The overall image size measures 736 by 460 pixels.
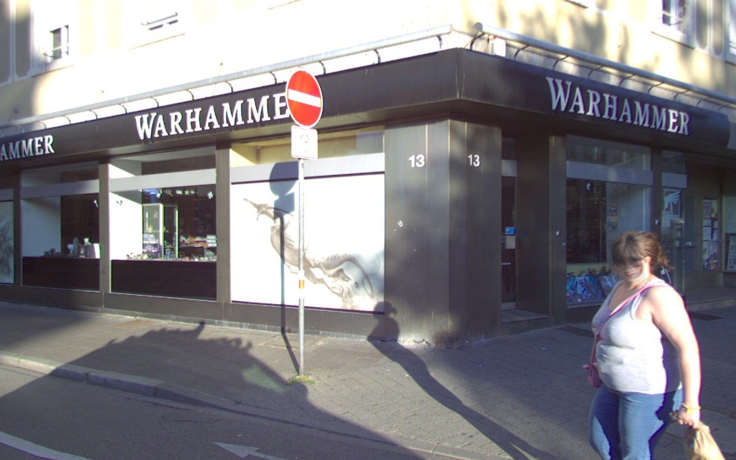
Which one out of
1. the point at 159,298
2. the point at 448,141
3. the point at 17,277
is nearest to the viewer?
the point at 448,141

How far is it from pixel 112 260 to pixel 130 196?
1.35 m

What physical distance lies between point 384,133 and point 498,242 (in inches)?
91.7

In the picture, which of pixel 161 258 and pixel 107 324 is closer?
pixel 107 324

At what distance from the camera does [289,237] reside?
7514mm

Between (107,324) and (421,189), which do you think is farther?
(107,324)

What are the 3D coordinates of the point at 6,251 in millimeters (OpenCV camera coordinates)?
(-8509, 475, 10812)

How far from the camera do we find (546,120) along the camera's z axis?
743cm

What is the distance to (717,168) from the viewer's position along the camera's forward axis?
41.0 feet

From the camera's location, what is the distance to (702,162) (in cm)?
1148

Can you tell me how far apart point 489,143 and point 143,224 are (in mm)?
7245

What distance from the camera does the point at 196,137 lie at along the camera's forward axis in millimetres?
7741

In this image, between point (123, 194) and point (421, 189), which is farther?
point (123, 194)

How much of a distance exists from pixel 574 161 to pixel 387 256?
3.30 m

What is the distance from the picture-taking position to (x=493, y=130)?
6866 mm

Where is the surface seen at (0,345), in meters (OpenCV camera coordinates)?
(-5.61, 1.71, 6.98)

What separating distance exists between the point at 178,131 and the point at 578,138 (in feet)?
21.1

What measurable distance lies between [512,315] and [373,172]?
116 inches

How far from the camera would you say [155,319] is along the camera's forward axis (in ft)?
28.7

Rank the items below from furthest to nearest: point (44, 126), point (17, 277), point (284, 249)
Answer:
point (17, 277)
point (44, 126)
point (284, 249)

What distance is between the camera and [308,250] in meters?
7.35

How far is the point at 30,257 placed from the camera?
10.8 meters

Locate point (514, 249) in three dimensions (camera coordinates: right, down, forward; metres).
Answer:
(2.28, 0.29, 7.92)
